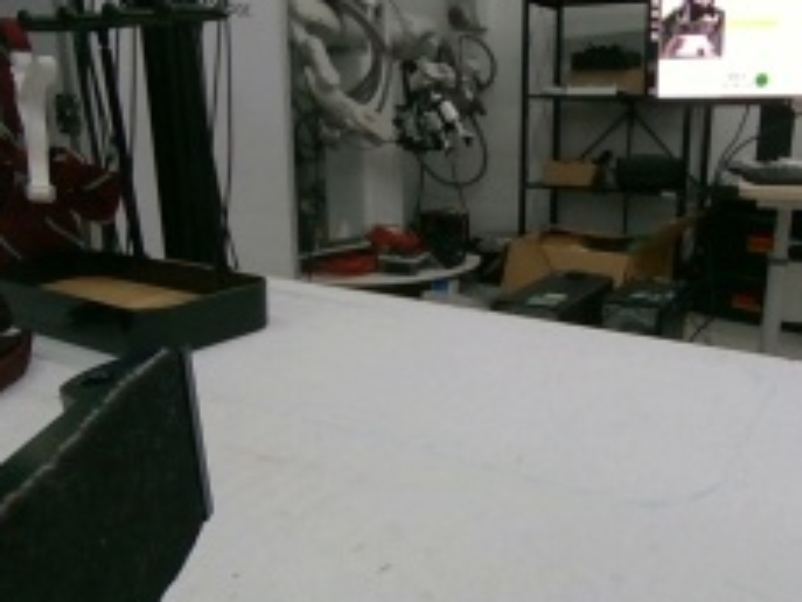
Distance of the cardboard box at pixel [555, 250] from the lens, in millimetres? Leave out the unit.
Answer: 2750
